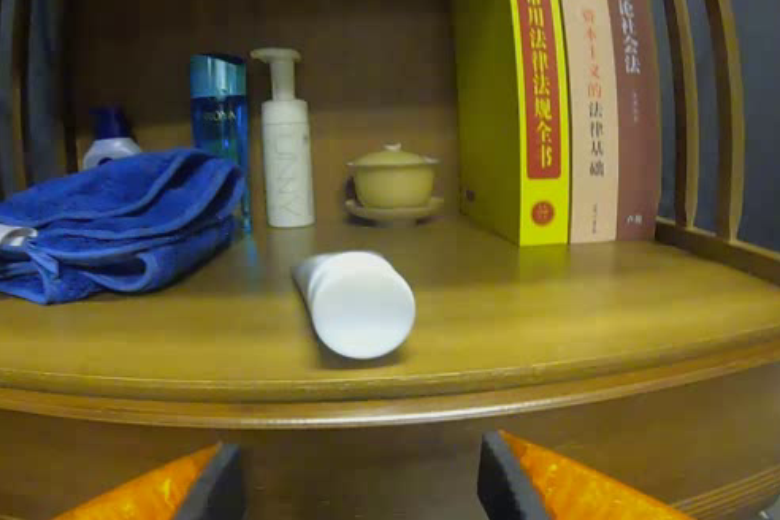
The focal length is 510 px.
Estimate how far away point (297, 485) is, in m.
0.16
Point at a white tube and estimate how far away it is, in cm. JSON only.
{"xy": [352, 286], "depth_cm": 17.2}
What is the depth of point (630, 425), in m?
0.16
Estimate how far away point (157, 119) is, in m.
0.49
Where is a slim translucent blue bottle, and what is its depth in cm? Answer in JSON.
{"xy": [219, 111], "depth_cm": 44.0}
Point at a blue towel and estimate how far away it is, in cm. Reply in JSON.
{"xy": [121, 222], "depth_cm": 27.7}
